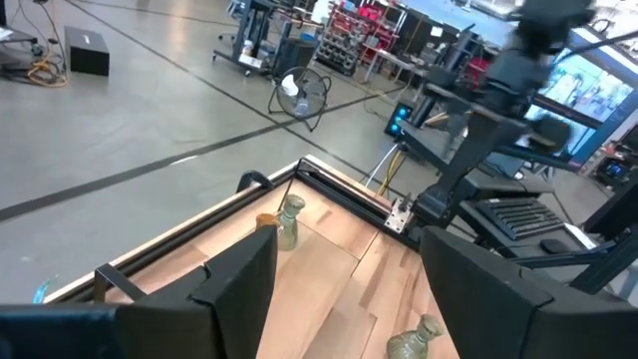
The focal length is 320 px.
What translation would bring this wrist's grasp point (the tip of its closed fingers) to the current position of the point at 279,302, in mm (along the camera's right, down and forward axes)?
(-70, 152, 349)

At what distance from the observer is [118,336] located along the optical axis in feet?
0.12

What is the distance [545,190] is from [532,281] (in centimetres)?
122.1

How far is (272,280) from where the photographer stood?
0.324 ft

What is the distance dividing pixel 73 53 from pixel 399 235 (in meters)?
2.69

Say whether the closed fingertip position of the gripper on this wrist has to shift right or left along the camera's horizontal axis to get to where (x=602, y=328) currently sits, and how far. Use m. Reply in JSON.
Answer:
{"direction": "right", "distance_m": 0.030}

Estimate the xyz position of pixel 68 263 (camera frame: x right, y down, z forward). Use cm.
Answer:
(-100.5, 32.2, 126.6)

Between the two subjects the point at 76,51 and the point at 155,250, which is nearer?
the point at 155,250

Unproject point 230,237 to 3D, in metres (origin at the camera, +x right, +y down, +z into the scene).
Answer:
(-0.160, 0.097, 0.567)

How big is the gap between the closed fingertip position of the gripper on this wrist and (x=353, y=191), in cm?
71.9

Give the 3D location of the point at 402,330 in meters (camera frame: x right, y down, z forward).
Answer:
(0.138, 0.253, 0.549)

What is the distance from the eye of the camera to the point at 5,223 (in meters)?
1.30

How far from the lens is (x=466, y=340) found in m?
0.08

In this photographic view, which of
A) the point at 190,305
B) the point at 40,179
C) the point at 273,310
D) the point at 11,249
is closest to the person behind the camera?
the point at 190,305

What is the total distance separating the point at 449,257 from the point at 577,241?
1.09 meters

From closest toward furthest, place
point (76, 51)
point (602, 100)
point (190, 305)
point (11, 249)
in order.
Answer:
point (190, 305) → point (602, 100) → point (11, 249) → point (76, 51)

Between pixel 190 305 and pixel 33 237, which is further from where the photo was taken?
pixel 33 237

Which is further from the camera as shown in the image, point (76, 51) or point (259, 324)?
point (76, 51)

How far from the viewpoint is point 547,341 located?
2.17 inches

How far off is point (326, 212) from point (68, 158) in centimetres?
166.6

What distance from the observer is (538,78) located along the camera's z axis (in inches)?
14.62

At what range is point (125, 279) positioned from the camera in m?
0.26

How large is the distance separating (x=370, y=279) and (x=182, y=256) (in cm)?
33.9

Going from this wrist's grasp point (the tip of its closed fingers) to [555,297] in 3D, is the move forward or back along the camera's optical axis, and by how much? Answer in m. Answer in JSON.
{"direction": "back", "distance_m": 0.049}

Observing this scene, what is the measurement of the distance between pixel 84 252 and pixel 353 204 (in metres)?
1.22

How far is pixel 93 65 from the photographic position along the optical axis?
2359mm

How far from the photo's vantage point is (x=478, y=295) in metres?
0.07
